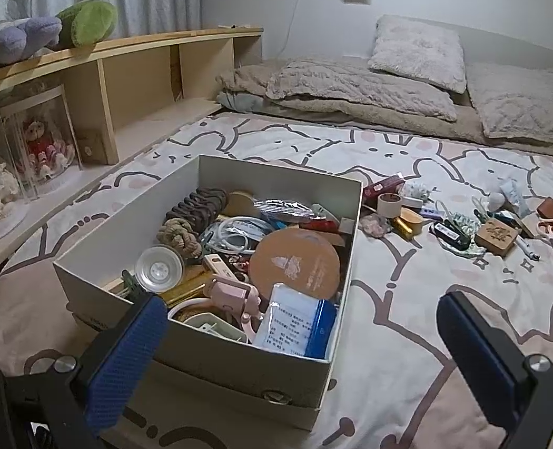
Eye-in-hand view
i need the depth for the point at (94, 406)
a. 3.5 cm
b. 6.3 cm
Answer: b. 6.3 cm
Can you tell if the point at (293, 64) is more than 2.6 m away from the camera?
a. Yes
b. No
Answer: b. No
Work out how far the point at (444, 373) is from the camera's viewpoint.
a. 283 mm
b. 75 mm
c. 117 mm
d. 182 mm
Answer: a. 283 mm
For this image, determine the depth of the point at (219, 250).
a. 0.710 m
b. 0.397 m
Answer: b. 0.397 m
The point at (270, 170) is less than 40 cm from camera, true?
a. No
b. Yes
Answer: a. No
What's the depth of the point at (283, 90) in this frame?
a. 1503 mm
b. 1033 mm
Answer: b. 1033 mm
